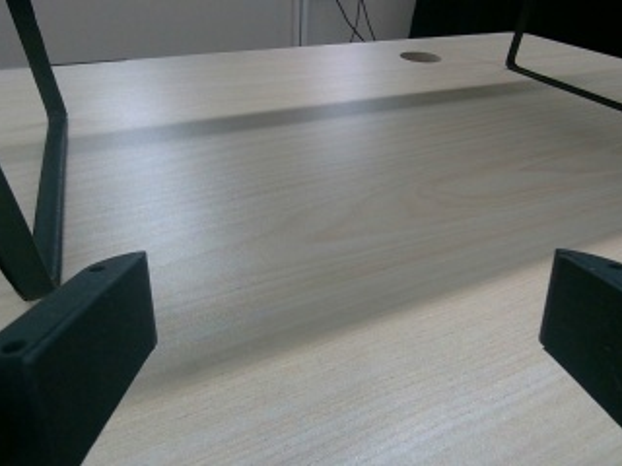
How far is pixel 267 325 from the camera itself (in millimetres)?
219

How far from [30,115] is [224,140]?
8.16 inches

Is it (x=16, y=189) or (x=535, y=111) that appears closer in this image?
(x=16, y=189)

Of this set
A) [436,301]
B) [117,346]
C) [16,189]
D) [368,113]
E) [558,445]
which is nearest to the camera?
[117,346]

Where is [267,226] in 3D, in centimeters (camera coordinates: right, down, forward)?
(-3.0, -0.5, 29.1)

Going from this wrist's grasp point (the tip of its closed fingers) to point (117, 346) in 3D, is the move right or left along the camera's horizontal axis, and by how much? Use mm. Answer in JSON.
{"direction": "left", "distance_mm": 46}

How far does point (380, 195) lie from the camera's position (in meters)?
0.330

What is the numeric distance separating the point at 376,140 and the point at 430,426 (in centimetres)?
29.0

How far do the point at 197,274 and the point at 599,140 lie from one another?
1.424ft

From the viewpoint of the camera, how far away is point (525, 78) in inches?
24.26

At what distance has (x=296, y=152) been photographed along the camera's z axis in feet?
1.255

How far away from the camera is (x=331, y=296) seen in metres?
0.238

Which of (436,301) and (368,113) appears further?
(368,113)

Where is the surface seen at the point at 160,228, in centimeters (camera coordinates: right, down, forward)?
(-10.1, -0.3, 28.3)

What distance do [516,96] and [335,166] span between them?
12.95 inches

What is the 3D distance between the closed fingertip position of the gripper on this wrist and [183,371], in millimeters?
121

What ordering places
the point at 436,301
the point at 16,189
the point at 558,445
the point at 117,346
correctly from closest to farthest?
the point at 117,346
the point at 558,445
the point at 436,301
the point at 16,189

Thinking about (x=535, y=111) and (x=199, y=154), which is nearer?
(x=199, y=154)

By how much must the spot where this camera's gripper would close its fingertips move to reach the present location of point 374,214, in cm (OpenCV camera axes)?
(3.6, -2.1, 19.3)

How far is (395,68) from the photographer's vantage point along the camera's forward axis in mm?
622

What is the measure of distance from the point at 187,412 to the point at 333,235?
0.478 feet

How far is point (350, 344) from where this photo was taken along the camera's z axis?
0.211 metres

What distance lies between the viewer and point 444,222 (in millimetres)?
302

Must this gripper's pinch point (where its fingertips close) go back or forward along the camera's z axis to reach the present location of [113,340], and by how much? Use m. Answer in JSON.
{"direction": "back", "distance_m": 0.036}

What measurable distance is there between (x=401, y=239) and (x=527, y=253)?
8.3cm

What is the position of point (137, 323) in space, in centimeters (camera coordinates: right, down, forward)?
(-3.6, 1.9, 8.6)

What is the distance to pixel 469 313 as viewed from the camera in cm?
23.1
